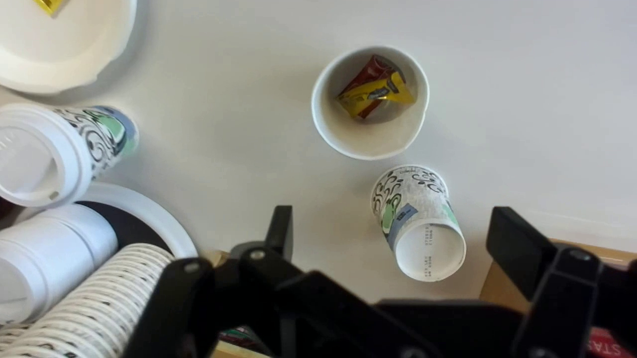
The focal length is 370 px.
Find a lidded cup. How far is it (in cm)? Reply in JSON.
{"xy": [70, 149], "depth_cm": 30.6}
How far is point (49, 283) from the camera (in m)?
0.332
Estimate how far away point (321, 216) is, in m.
0.432
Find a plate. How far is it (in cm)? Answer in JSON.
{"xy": [85, 45], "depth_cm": 37.4}
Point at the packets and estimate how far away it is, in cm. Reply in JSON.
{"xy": [375, 94], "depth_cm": 31.0}
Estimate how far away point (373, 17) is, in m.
0.356
